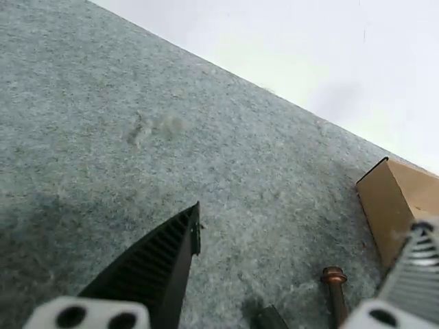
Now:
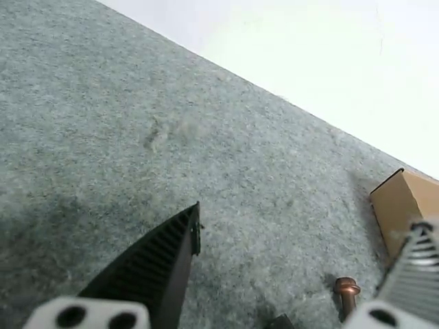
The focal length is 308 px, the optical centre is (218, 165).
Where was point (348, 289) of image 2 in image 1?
[335, 278]
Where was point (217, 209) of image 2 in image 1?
[203, 203]
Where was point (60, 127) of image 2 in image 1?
[39, 125]
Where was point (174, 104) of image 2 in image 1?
[158, 98]
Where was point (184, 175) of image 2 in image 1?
[169, 170]
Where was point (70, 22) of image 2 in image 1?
[49, 17]
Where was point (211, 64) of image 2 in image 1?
[196, 58]
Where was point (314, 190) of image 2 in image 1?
[301, 182]
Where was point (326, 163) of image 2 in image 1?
[313, 154]
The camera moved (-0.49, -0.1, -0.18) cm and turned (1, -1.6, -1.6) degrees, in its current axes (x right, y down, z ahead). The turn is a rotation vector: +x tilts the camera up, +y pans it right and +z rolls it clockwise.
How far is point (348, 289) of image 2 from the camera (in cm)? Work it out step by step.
Same point in image 1: (335, 278)
Lens distortion: small
Corrected for the turn = (335, 278) rotated by (-1, 1.6, 1.6) degrees = (342, 289)
Disparity in x = 342 - 348 = -6 px, too small to triangulate
Estimated depth ≈ 24.2 cm
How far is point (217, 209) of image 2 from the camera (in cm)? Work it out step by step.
Same point in image 1: (203, 203)
Lens distortion: small
Corrected for the turn = (203, 203) rotated by (-1, 1.6, 1.6) degrees = (210, 208)
Disparity in x = 210 - 217 = -7 px, too small to triangulate
Estimated depth ≈ 25.9 cm
